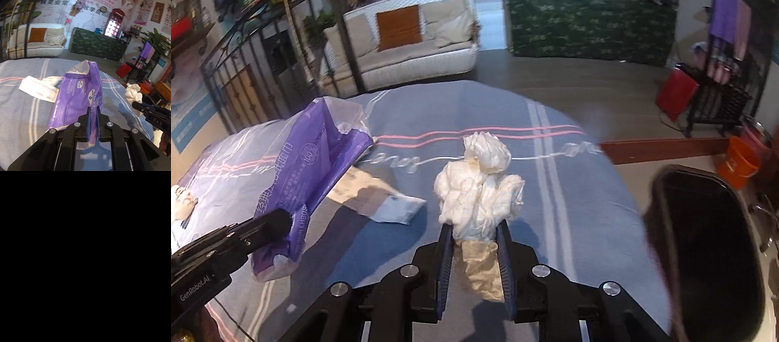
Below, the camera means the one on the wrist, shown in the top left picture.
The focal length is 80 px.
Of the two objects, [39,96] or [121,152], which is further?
[39,96]

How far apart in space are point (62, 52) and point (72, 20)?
106.4 centimetres

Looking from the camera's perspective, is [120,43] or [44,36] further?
[120,43]

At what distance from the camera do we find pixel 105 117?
8.6 centimetres

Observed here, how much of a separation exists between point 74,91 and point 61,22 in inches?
100.43

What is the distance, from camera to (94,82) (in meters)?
0.158

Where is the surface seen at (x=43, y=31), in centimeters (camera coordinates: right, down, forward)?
(-90.4, -111.9, 122.8)

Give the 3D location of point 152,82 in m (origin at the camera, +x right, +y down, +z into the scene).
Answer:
(1.764, -0.095, 1.609)

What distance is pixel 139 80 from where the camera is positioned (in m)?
1.785

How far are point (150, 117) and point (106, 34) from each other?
295.5 centimetres

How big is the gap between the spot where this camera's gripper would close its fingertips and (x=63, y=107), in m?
0.067

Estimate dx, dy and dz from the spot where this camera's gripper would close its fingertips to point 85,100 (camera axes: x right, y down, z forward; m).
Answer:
(-0.014, -0.011, 0.022)

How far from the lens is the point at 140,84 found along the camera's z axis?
1485mm

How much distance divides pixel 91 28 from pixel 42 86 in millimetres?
2684

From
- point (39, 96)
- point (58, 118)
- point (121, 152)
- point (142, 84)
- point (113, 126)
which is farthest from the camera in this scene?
point (142, 84)

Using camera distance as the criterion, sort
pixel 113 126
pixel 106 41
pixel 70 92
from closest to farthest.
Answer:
1. pixel 113 126
2. pixel 70 92
3. pixel 106 41

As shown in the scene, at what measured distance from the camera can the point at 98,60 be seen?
7.114ft

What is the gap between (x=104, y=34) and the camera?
229.7cm

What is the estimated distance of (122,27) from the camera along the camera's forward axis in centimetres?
222.1

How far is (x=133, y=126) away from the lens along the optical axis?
195 mm

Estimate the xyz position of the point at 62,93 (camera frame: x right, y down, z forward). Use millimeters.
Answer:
(-52, 18, 173)

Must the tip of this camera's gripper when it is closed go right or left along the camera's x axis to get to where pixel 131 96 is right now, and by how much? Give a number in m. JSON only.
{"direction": "right", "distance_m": 0.099}

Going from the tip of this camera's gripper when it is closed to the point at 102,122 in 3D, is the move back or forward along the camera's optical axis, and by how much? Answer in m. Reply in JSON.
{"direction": "back", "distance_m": 0.053}

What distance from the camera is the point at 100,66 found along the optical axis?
1.851m

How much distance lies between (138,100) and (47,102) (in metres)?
0.245

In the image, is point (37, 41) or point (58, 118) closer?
point (58, 118)

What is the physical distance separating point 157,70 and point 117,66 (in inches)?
49.55
